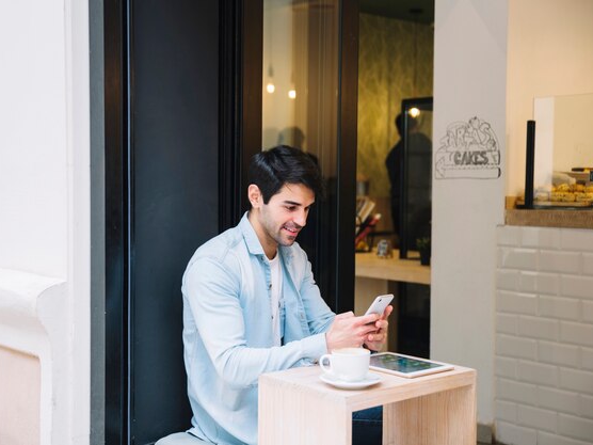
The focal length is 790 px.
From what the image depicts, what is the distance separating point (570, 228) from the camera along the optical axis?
3736mm

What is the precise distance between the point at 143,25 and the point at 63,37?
0.80 ft

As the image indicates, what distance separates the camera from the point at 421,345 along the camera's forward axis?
5.45 meters

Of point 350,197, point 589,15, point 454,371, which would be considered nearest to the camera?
point 454,371

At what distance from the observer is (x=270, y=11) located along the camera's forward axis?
259 centimetres

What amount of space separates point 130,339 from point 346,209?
0.95 metres

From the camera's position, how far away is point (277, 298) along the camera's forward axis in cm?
230

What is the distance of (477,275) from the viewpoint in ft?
13.4

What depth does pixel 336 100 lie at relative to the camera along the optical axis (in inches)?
110

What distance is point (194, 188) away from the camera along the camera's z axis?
240 centimetres

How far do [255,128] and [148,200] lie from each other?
441 millimetres

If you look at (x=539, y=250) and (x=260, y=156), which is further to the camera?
(x=539, y=250)

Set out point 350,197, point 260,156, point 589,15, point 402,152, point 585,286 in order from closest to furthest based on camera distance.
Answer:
point 260,156
point 350,197
point 585,286
point 589,15
point 402,152

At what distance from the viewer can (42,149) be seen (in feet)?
7.31

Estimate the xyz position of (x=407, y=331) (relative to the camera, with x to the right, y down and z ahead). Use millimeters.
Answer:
(779, 760, 5511)

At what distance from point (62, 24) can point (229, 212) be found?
2.45 feet

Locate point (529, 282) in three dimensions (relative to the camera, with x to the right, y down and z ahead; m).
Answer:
(1.15, 0.29, 3.88)

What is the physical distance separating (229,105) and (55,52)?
0.56 meters

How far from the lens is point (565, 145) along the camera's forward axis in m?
3.82

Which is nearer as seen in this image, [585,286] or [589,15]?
[585,286]

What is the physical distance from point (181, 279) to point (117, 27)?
0.75 m

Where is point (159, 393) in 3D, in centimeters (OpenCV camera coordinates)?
(-40, 50, 232)

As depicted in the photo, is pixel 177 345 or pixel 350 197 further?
pixel 350 197
